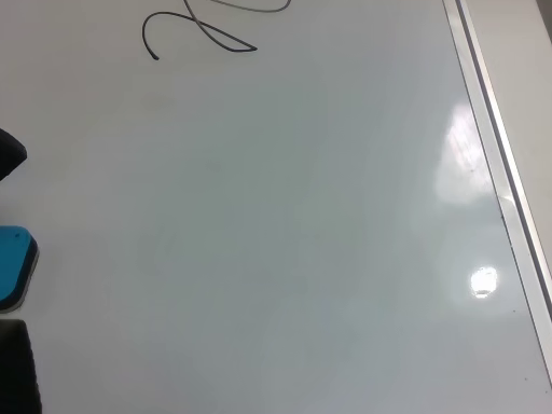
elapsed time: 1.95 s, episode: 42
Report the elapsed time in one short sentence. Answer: The elapsed time is 1.95 s.
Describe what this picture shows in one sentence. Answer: A smooth, glossy pale surface has a thin dark cord at the top, a metallic strip along the right side, and black and blue objects at the left edge.
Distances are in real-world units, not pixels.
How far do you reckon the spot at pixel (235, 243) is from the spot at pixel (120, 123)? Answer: 0.146 metres
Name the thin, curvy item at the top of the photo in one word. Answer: Cord
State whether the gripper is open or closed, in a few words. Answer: It appears to be open.
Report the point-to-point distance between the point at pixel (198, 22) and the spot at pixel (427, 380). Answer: 0.372 metres
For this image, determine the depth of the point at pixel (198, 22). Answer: 0.593 metres
